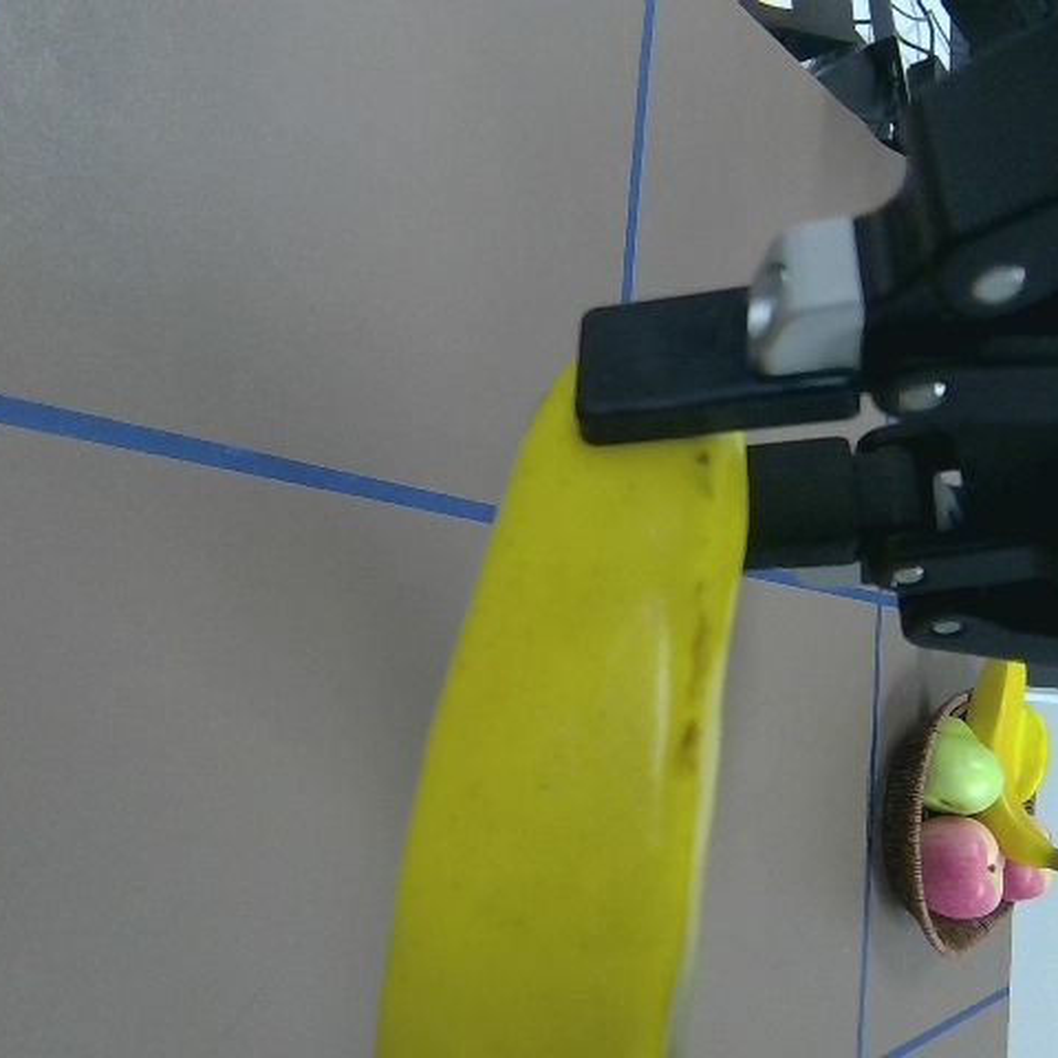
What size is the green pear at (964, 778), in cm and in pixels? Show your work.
Actual span ≈ 6.8 cm
Edge pixels: (956, 814), (975, 737)
Span in the image = √((975 - 956)² + (814 - 737)²) = 79 px
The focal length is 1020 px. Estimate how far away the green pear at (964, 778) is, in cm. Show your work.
Distance = focal length × actual span / span in the image = 1020 × 6.8 / 79 = 87.8 cm
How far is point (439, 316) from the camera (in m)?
0.514
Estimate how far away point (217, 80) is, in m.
0.424
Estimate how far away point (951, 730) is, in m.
0.892
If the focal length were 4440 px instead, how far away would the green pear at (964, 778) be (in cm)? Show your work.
Distance = focal length × actual span / span in the image = 4440 × 6.8 / 79 = 382.2 cm
